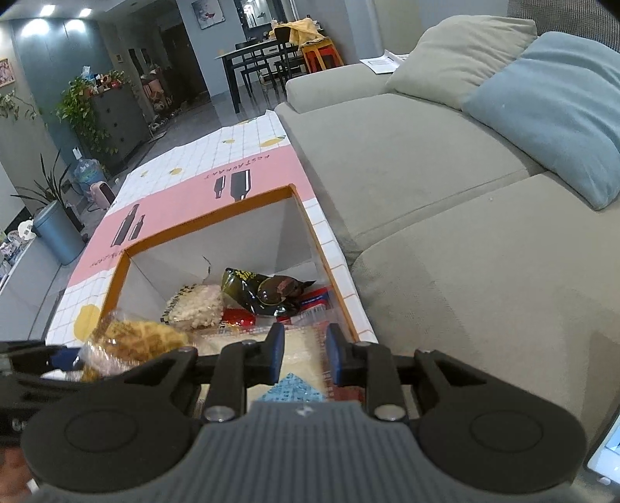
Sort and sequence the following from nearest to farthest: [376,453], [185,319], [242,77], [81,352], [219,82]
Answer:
[376,453] < [81,352] < [185,319] < [242,77] < [219,82]

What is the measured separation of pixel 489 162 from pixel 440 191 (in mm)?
144

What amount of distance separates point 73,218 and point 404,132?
7.628ft

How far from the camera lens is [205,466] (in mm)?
39

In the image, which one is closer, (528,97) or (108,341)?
(108,341)

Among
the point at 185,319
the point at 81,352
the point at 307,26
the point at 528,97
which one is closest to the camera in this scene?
the point at 81,352

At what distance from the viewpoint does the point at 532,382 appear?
188 mm

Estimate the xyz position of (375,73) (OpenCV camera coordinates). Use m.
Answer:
(0.272, -0.739, 0.941)

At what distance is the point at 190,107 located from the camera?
4316 millimetres

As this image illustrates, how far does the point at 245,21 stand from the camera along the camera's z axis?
11.823 ft

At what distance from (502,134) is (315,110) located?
1.996ft

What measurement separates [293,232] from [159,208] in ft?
1.460

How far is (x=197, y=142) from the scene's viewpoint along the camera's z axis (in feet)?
3.101

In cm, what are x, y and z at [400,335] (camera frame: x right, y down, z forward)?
(9.8, 7.6, 28.3)

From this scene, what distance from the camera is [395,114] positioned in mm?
678

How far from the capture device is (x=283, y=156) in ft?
2.098

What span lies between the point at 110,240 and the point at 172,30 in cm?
553.7

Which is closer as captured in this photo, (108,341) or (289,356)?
(108,341)

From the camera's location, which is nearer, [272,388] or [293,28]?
[272,388]

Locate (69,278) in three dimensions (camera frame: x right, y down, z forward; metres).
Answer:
(-1.443, 0.098, 1.335)

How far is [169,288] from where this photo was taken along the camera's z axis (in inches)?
13.47

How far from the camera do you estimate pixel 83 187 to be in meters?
2.076

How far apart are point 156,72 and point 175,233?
5.726 metres
